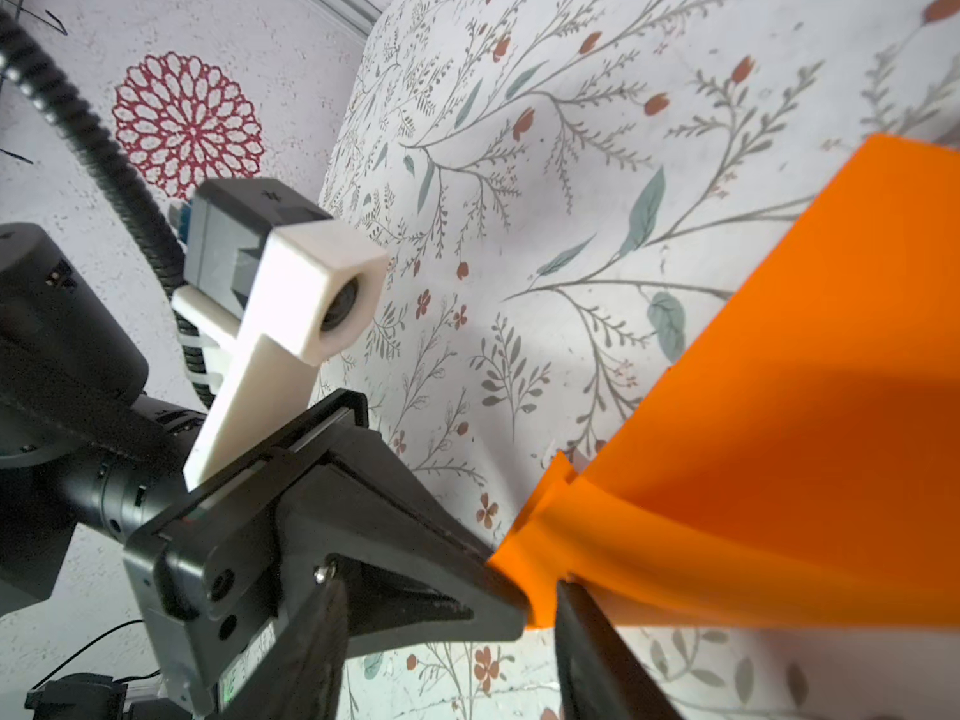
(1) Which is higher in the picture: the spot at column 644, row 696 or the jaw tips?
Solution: The jaw tips.
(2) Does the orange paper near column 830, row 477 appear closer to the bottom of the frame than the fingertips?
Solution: No.
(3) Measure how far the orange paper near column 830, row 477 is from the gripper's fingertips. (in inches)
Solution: Around 3.2 inches.
